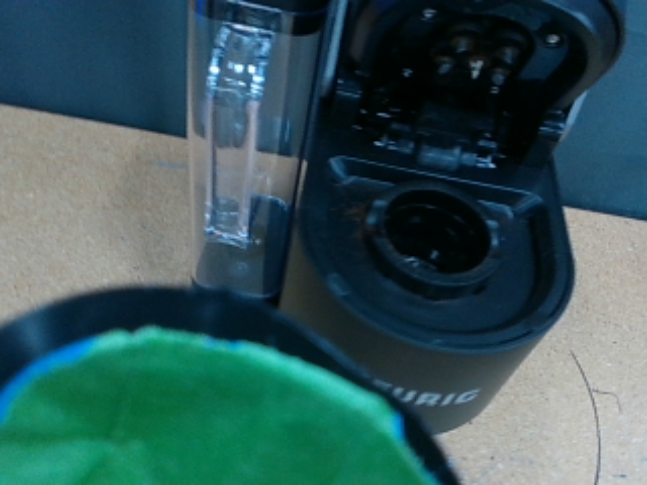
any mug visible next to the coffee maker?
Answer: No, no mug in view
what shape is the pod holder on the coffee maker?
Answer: It's round, like a short ring.
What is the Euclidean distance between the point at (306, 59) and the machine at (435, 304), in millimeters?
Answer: around 172mm
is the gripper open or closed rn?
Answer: Can't tell from this view
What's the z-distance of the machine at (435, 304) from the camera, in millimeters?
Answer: around 247mm
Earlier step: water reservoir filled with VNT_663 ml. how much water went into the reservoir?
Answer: The reservoir was filled with VNT_663 ml of water.
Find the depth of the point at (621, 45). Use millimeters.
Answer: around 233mm
